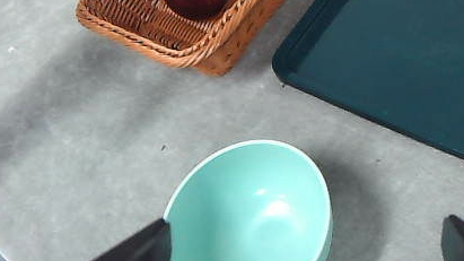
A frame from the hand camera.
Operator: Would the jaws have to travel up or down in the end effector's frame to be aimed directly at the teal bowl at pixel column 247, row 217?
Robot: down
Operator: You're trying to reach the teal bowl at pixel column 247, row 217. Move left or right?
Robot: left
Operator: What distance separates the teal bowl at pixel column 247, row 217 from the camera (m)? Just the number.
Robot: 0.39
